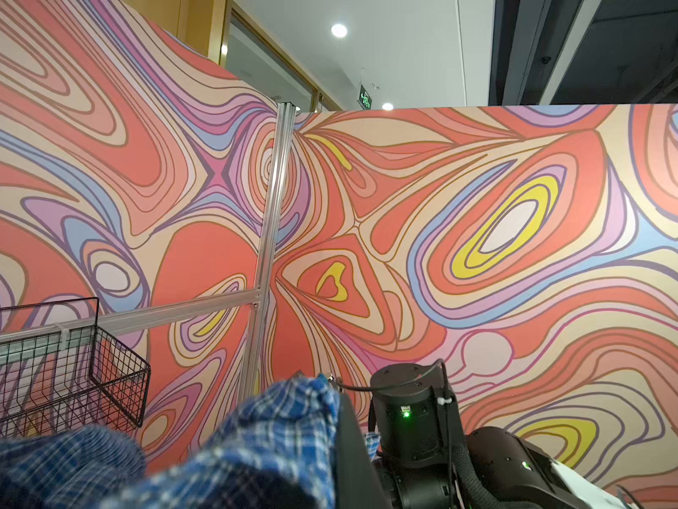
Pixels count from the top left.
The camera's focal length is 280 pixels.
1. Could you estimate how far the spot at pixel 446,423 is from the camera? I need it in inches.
9.8 inches
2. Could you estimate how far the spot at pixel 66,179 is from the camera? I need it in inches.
16.5 inches
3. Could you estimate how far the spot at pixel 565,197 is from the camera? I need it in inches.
20.5 inches
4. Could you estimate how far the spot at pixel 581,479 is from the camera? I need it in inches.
10.5 inches
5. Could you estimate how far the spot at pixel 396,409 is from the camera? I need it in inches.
9.6 inches
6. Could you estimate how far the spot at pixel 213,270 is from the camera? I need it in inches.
27.2 inches
